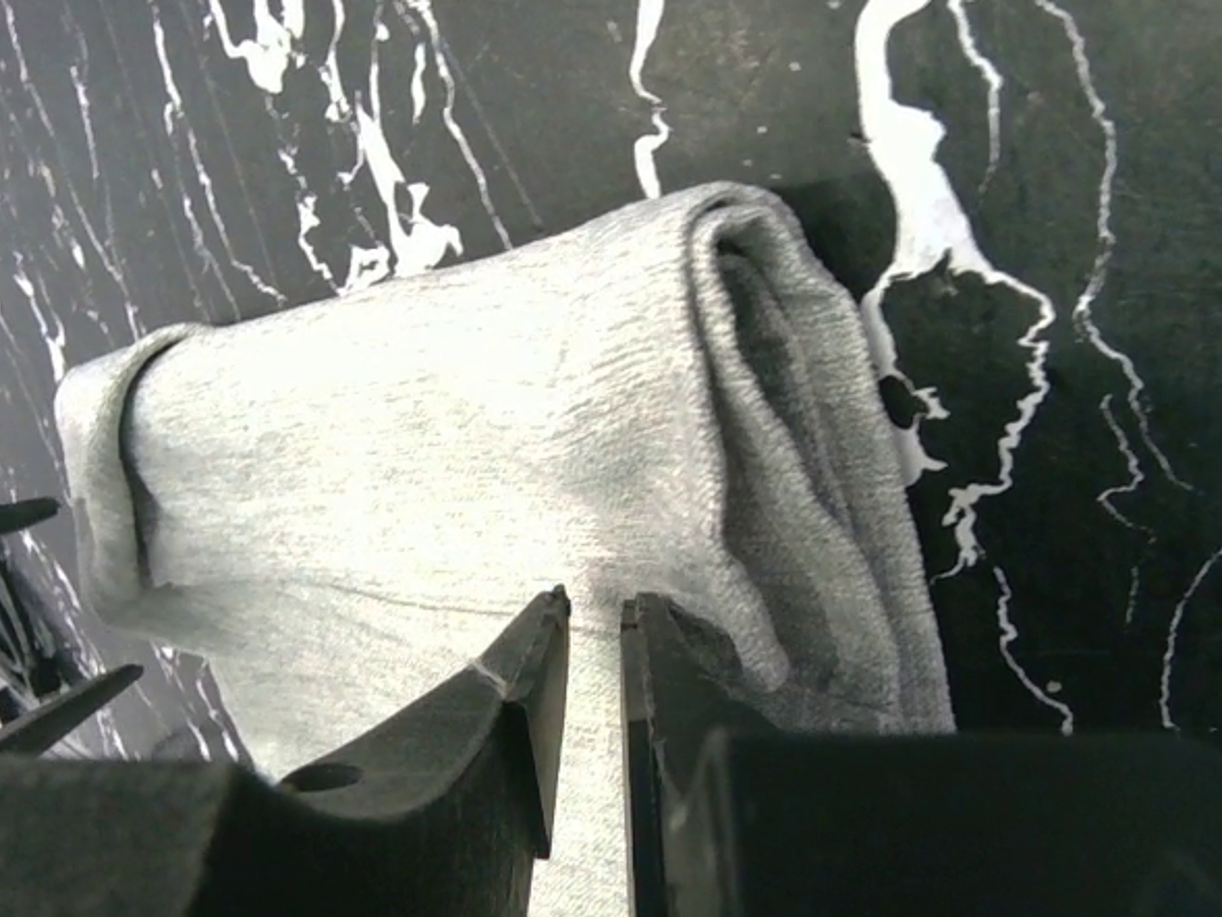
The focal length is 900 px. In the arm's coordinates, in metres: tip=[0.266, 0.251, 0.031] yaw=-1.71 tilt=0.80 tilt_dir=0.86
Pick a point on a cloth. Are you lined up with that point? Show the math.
Cloth: pixel (575, 413)
Going straight down, the gripper lands at: (601, 604)
Gap right in the picture ~ 0.003 m
Gap up in the picture ~ 0.037 m
Picture right, in the arm's axes = (cos(yaw), sin(yaw)) = (cos(-1.71), sin(-1.71)) = (-0.139, -0.990)
Picture up, in the arm's axes = (-sin(yaw), cos(yaw)) = (0.990, -0.139)
Move = gap right * picture right + gap up * picture up = 0.003 * (-0.139, -0.990) + 0.037 * (0.990, -0.139) = (0.036, -0.008) m
New position = tip + move = (0.266, 0.251) + (0.036, -0.008) = (0.302, 0.243) m
Length of the move = sqrt(0.036**2 + (-0.008)**2) = 0.037 m
Lined up (within 0.02 m)? 0.037 >= 0.02, so no
